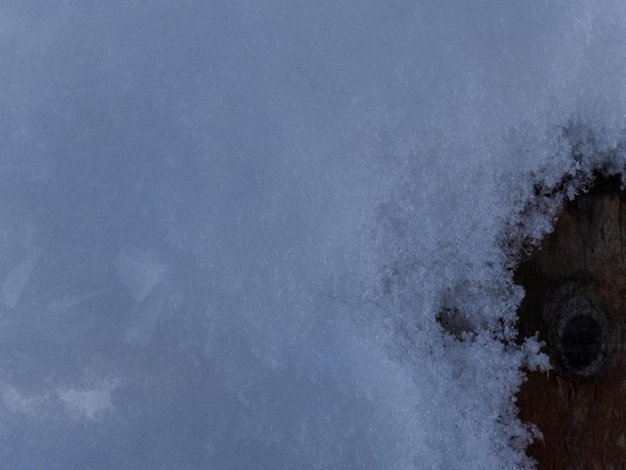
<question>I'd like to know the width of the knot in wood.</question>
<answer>0.7 inches</answer>
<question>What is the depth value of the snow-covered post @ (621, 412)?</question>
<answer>11.4 inches</answer>
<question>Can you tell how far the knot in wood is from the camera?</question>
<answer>11.3 inches</answer>
